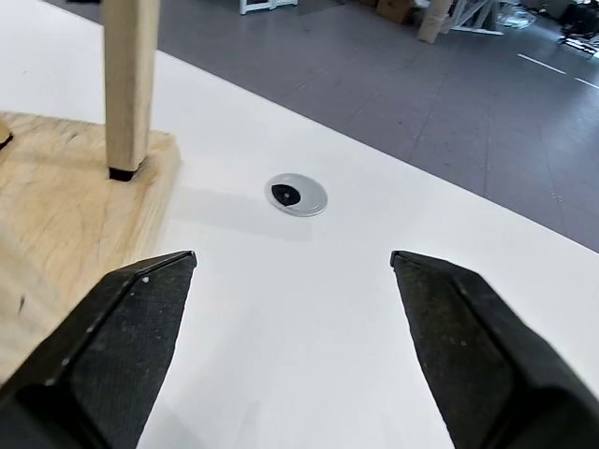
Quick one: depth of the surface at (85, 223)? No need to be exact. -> Looks like 7 in.
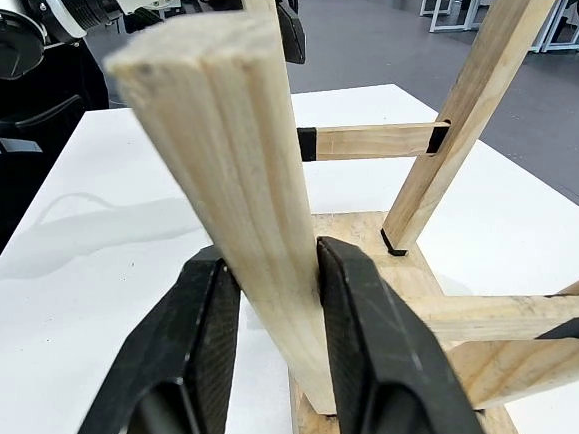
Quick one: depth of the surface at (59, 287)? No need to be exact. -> Looks like 12 in.
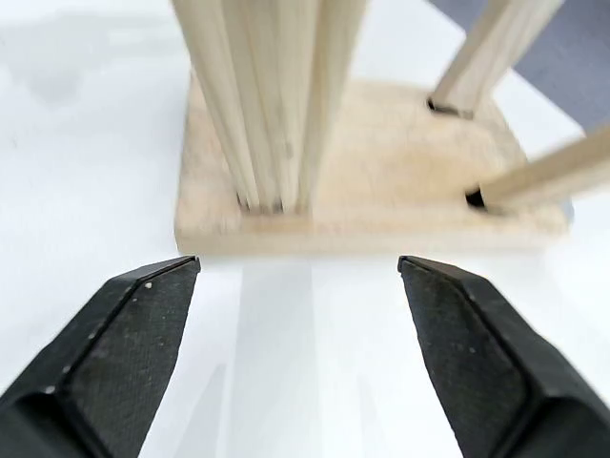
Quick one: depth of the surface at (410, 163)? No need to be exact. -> Looks like 8 in.
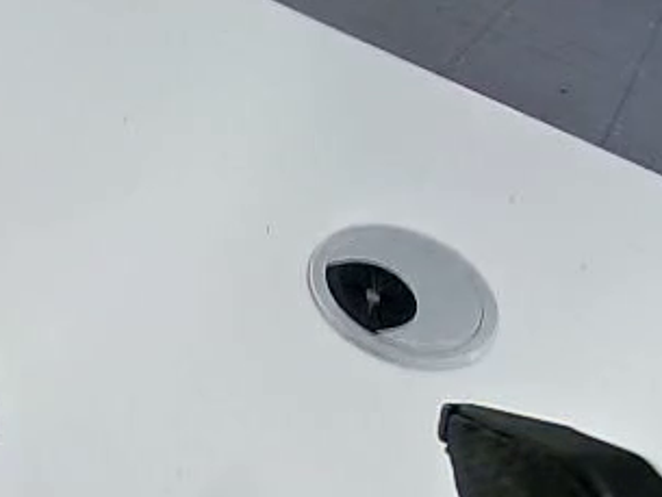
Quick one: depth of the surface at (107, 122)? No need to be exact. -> Looks like 9 in.
